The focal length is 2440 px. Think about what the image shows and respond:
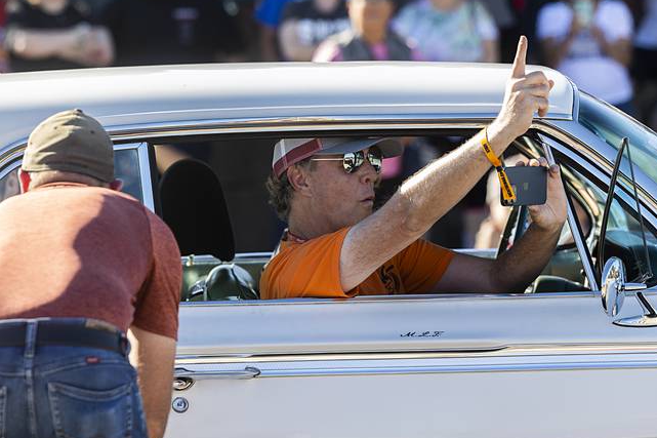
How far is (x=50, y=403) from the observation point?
5.34 m

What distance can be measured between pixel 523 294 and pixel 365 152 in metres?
0.94

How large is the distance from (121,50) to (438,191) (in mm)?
8953

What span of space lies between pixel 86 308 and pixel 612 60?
10717mm

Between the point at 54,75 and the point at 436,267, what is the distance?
5.28 feet

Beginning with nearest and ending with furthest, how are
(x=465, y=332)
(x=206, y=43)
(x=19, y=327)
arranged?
1. (x=19, y=327)
2. (x=465, y=332)
3. (x=206, y=43)

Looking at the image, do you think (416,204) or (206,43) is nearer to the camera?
(416,204)

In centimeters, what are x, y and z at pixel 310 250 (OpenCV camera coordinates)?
(-6, 10, 747)

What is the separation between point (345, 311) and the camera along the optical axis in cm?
691

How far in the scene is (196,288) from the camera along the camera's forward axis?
8.16 m

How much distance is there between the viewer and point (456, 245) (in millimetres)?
14835

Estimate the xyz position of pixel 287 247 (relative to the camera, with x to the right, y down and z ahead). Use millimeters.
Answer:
(-133, 93, 7914)

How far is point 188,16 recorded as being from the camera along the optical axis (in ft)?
51.9

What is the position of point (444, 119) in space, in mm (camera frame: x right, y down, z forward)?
(341, -292, 7181)

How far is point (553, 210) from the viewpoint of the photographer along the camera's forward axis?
24.5 feet

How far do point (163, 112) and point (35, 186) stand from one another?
1062 millimetres

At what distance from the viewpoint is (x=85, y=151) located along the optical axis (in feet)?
19.6

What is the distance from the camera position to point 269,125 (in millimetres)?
7086

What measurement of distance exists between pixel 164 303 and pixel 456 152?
52.0 inches

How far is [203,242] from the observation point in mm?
8088

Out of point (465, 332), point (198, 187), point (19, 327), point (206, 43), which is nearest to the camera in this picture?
point (19, 327)

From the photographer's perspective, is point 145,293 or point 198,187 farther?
point 198,187

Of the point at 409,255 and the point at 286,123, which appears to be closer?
the point at 286,123
